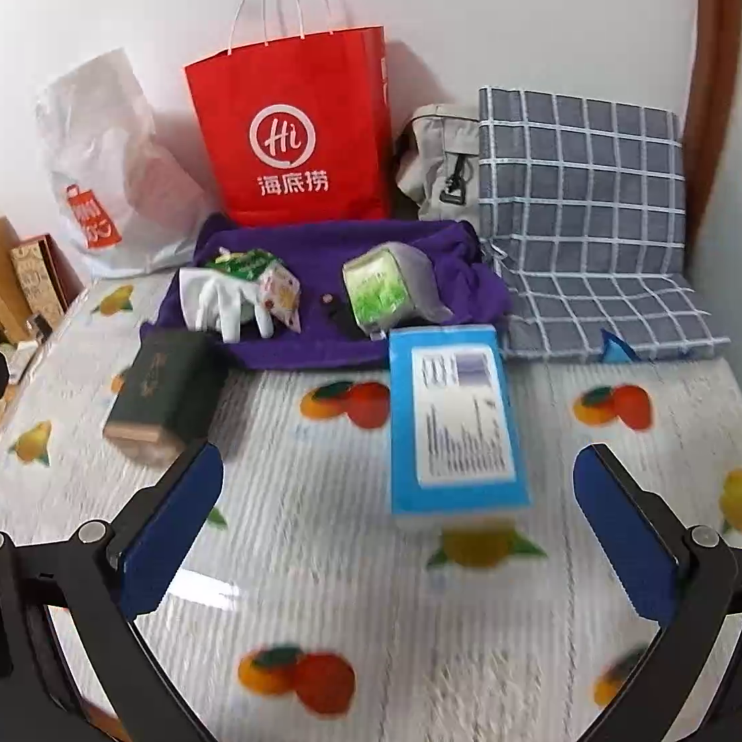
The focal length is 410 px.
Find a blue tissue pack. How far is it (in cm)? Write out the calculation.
Location: (455, 452)
Opposite edges: (391, 427), (514, 423)
Apparent span = √((514 - 391)² + (427 - 423)²) = 123 px
Physical span ≈ 8.7 cm
Depth = focal length × physical span / apparent span = 410 × 8.7 / 123 = 29.0 cm
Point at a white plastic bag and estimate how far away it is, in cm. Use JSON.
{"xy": [135, 213], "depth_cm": 43.6}
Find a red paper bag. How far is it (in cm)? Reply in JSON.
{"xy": [295, 116], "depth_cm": 43.2}
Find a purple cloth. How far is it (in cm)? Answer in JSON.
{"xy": [314, 253], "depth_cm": 52.3}
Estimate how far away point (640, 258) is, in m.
0.44
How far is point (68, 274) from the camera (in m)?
0.75
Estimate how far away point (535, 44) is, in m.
0.46
